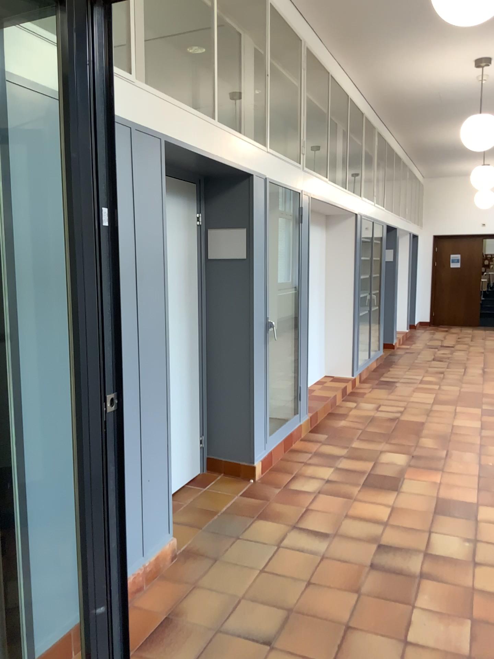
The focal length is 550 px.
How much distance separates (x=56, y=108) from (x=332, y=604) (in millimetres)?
2381

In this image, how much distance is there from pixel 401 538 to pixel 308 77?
3755 mm

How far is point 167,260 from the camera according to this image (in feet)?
11.8

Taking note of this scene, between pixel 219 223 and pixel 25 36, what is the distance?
2.07m

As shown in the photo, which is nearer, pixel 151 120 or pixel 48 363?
pixel 48 363

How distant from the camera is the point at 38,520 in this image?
2033 millimetres

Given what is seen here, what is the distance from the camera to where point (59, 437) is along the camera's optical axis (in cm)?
208

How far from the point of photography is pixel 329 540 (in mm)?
3055

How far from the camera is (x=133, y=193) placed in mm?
2482

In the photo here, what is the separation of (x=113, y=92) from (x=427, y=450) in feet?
11.9

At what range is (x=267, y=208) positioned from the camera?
14.4 feet

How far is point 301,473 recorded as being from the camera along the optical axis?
402 centimetres

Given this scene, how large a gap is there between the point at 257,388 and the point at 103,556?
240 cm

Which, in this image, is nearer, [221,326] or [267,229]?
[221,326]

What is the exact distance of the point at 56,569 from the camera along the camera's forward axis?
6.90 ft

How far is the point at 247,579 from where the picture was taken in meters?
2.69

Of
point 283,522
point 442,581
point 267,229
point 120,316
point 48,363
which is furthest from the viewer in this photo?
point 267,229

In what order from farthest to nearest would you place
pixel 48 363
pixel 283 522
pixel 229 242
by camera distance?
pixel 229 242 > pixel 283 522 > pixel 48 363

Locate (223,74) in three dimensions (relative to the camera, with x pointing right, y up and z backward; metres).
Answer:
(-0.13, 1.50, -3.32)

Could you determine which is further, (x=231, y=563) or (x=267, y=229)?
(x=267, y=229)

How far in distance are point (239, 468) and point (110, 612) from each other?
2393 mm

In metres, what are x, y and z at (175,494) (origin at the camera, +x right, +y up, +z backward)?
(-0.47, -1.13, -3.61)

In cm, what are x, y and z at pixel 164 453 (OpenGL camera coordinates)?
(-40, -65, -270)
